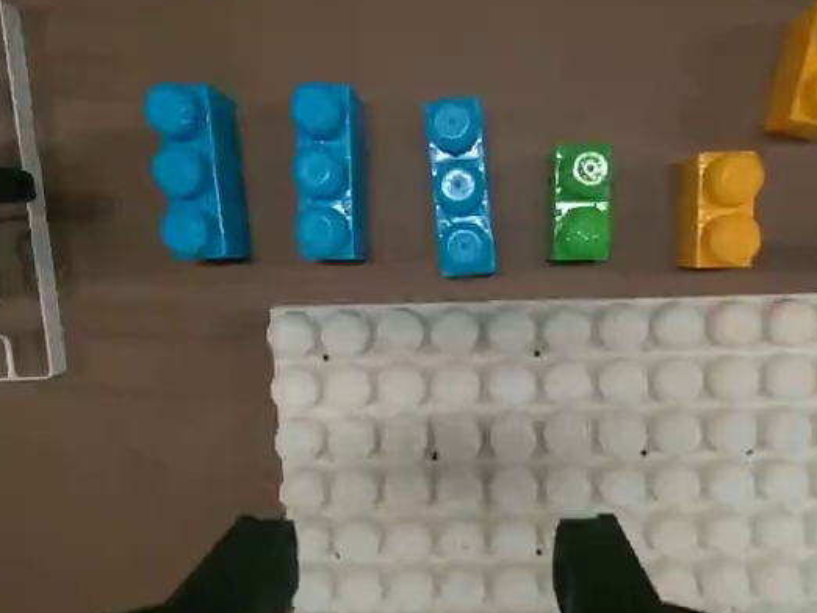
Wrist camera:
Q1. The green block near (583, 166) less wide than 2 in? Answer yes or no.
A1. yes

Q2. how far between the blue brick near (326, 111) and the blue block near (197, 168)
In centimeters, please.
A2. 7.5 cm

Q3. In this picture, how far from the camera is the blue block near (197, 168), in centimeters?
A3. 31.8 cm

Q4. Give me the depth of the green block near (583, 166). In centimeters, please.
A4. 30.9 cm

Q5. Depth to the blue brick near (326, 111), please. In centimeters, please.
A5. 31.2 cm

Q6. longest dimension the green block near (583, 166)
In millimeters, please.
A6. 59 mm

